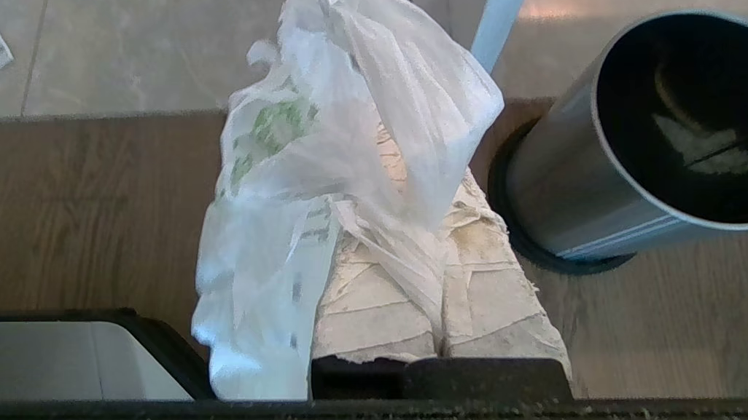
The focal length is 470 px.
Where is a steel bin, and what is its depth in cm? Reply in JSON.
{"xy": [556, 190], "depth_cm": 49.7}
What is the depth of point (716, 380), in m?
0.600
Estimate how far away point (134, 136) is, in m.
0.707
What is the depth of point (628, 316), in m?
0.625
